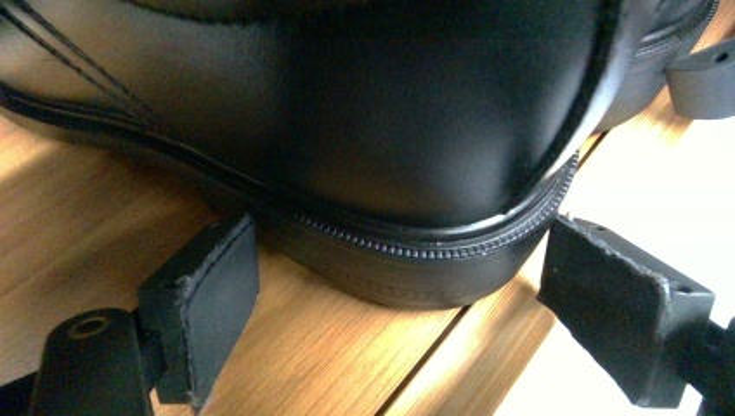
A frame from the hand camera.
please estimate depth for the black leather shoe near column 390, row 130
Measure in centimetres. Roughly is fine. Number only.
7
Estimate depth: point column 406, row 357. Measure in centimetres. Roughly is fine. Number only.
11
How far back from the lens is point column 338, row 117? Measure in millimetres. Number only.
68
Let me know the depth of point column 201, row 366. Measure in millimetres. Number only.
68
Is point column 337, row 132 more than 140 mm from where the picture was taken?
No.
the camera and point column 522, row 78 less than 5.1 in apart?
Yes.
